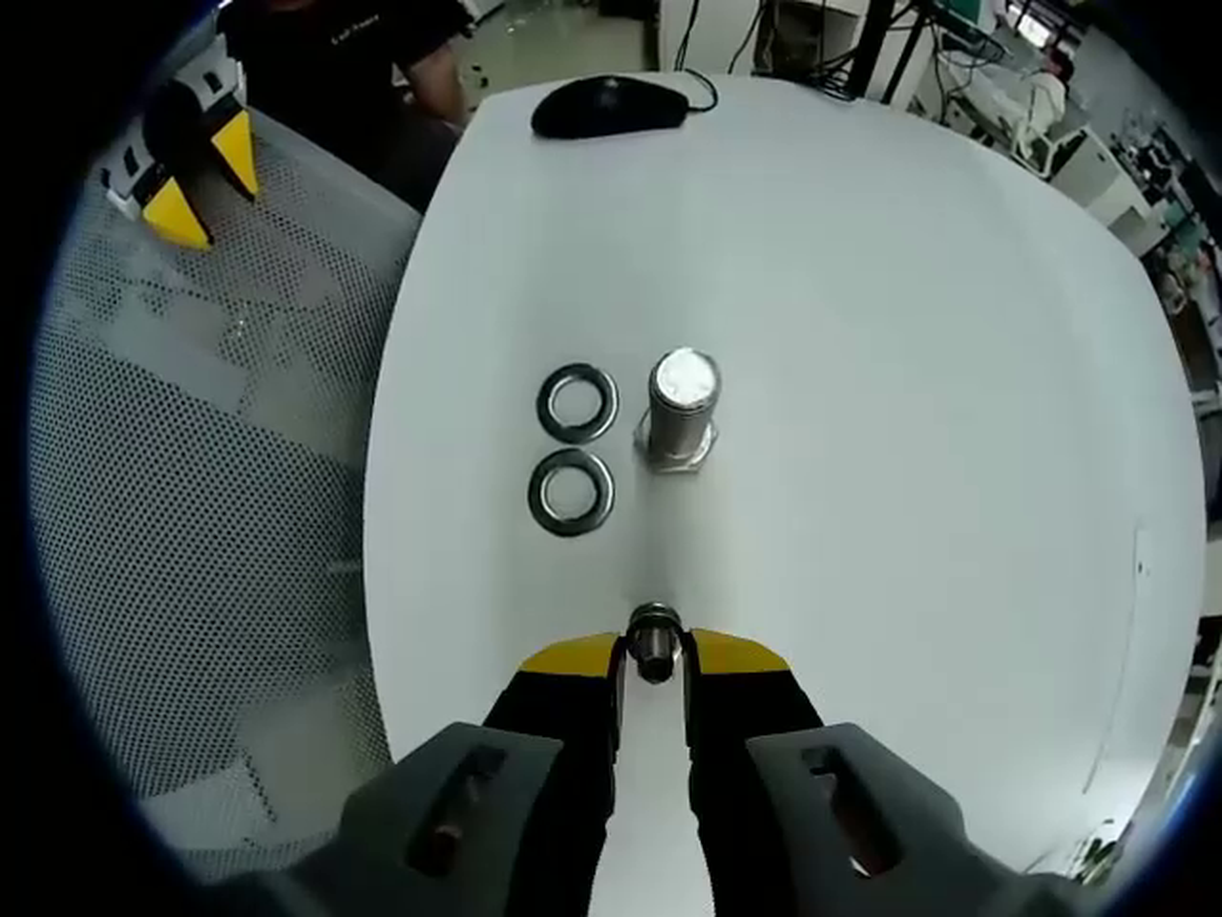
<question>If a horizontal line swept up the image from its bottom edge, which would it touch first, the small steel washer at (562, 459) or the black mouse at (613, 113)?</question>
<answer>the small steel washer</answer>
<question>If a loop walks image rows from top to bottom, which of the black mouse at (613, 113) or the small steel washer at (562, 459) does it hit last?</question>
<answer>the small steel washer</answer>
